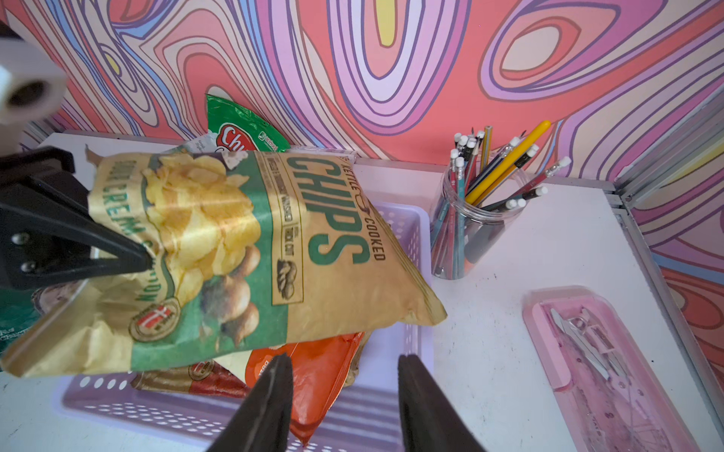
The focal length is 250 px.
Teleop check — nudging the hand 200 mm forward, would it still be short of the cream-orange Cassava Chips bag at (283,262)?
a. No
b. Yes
a
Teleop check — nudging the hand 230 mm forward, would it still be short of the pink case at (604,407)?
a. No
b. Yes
a
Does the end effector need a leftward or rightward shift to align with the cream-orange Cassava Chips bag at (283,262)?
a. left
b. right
a
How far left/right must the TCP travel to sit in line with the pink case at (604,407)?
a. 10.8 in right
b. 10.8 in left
a
